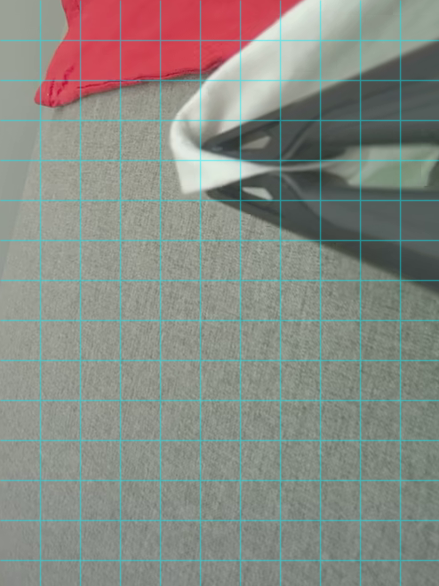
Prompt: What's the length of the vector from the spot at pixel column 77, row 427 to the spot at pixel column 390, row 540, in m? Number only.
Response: 0.173

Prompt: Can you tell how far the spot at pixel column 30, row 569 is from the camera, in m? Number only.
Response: 0.307

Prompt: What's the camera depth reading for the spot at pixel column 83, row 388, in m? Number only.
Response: 0.260

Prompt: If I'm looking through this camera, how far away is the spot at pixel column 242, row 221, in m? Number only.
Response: 0.184

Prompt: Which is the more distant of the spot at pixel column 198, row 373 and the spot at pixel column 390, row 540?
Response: spot at pixel column 198, row 373

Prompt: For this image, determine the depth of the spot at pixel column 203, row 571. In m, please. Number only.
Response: 0.202

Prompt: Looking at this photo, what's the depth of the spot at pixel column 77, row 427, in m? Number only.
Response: 0.264

